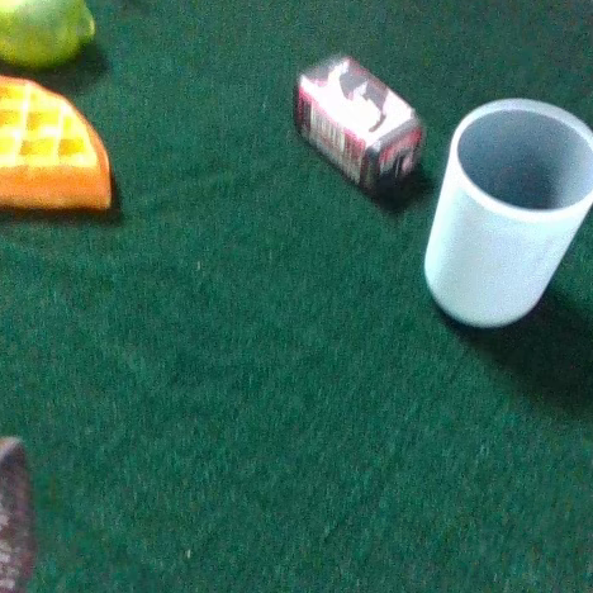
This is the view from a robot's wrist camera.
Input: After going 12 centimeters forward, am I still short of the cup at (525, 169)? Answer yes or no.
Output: Yes
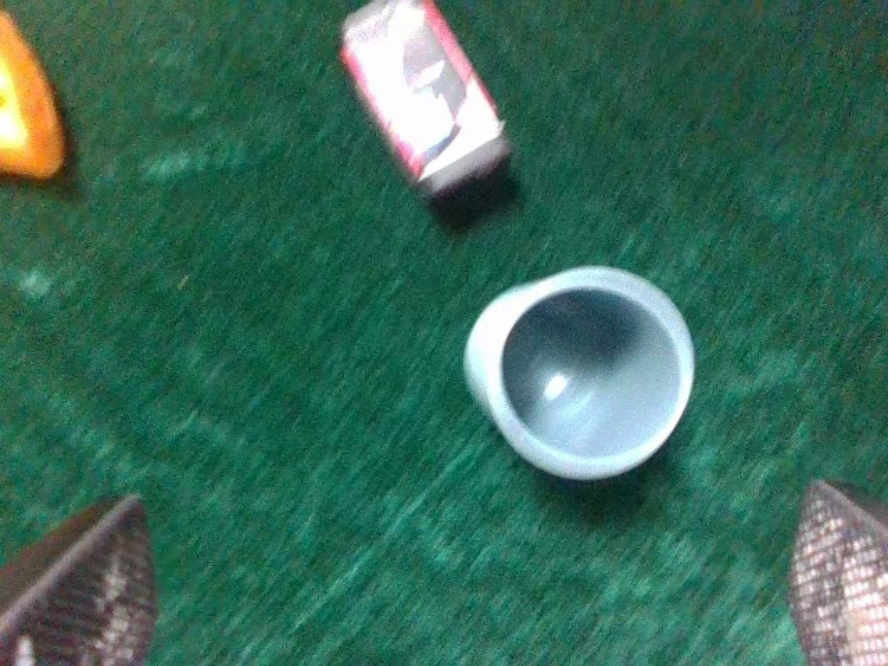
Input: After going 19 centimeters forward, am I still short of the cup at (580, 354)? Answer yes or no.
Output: Yes
